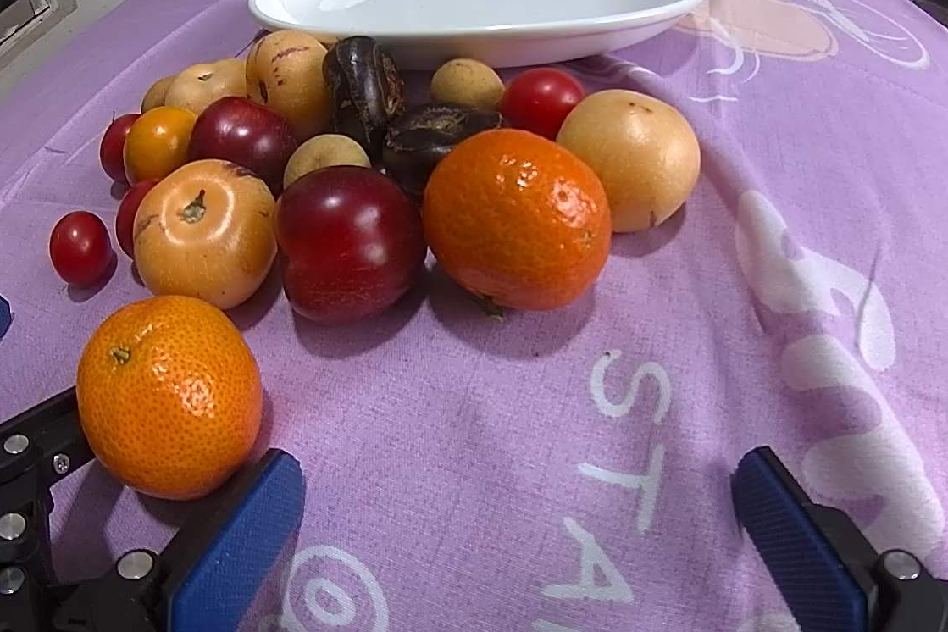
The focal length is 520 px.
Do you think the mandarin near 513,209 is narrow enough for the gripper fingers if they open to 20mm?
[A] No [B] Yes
[A] No
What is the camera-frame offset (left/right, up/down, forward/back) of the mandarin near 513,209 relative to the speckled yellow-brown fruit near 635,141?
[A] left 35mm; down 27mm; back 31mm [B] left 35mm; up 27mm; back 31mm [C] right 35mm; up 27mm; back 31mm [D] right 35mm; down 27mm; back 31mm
[A] left 35mm; down 27mm; back 31mm
